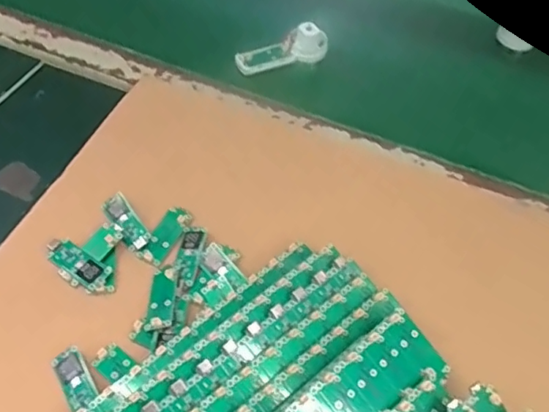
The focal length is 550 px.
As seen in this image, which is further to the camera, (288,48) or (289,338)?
(288,48)

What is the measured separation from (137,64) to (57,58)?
0.076 metres

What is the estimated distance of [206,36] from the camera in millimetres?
850

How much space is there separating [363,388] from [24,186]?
0.986 feet

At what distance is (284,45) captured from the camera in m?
0.535

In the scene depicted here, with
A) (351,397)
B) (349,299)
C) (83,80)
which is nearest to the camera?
(351,397)

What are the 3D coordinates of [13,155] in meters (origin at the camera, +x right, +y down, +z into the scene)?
(-0.219, -0.043, 0.459)

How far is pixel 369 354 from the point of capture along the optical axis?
32.6 cm

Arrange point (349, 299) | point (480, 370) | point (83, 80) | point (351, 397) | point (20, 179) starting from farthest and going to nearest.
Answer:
1. point (83, 80)
2. point (20, 179)
3. point (480, 370)
4. point (349, 299)
5. point (351, 397)

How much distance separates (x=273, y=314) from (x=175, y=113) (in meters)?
0.211

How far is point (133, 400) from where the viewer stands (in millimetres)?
313

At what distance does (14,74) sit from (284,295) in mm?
337

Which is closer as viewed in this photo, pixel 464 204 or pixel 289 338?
pixel 289 338

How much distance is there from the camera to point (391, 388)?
0.323m

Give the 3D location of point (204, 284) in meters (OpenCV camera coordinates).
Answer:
(-0.048, 0.054, 0.376)

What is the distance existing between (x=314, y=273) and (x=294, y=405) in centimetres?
9.1

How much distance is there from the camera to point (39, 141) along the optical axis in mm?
473

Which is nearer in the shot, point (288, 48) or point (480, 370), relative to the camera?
point (480, 370)

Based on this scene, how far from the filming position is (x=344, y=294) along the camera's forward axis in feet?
1.175

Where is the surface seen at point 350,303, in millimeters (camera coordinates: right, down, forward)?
(49, 64, 355)

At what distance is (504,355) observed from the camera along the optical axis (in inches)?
15.57

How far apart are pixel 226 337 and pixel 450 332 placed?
0.176m

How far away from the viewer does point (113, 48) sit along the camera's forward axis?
52.6 cm
